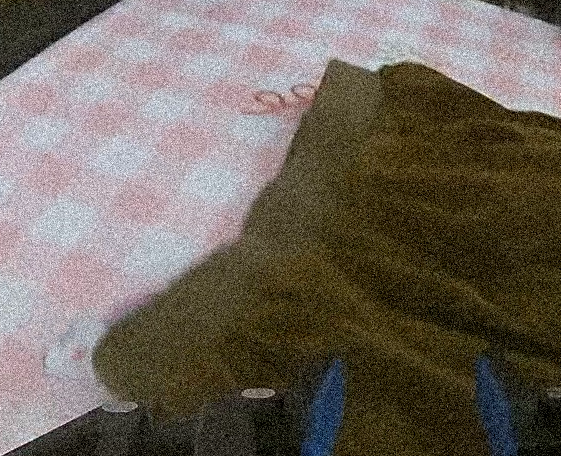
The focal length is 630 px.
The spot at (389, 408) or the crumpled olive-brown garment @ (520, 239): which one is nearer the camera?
The spot at (389, 408).
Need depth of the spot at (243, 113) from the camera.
35 cm.
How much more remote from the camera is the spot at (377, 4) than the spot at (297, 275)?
26 cm.
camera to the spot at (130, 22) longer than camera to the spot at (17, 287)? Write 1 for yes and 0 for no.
1
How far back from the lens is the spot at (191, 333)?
20 cm.
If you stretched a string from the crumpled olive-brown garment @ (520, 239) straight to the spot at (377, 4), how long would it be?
31 cm.
